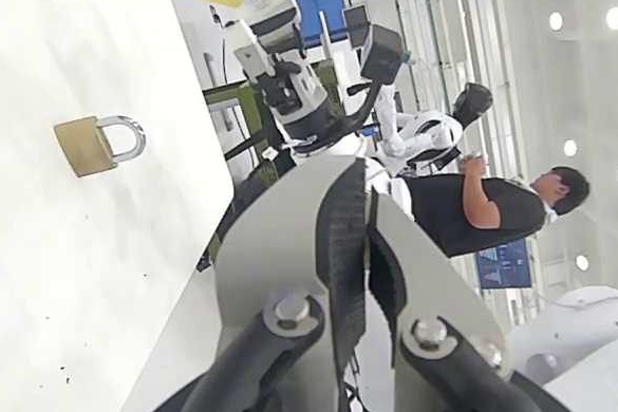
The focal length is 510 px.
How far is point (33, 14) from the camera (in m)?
0.393
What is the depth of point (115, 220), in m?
0.452
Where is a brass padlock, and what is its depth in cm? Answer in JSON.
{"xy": [81, 139], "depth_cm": 39.5}
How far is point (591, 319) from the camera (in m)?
0.588
